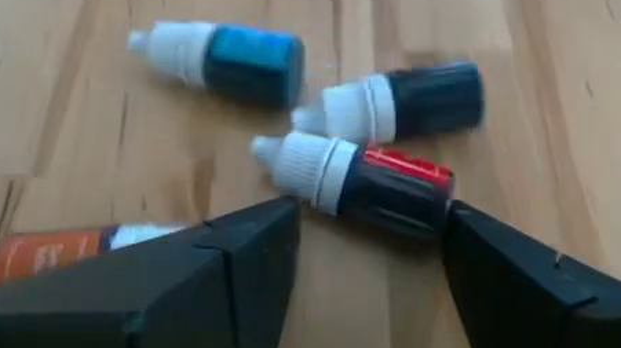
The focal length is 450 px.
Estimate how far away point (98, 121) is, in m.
0.123
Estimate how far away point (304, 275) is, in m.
0.105
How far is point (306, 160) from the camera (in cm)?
10.4
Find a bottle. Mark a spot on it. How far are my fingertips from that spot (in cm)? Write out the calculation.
Where the fingertips would meet: at (375, 216), depth ~ 10.9 cm
Bottle: at (243, 62), depth ~ 11.3 cm
Forward = object depth - fingertip depth = 11.3 - 10.9 = 0.4 cm
Right of the fingertips ~ -3.3 cm
Down from the fingertips ~ -3.8 cm
Total distance = sqrt(forward**2 + right**2 + down**2) = sqrt(0.4**2 + (-3.3)**2 + (-3.8)**2) = 5.0 cm
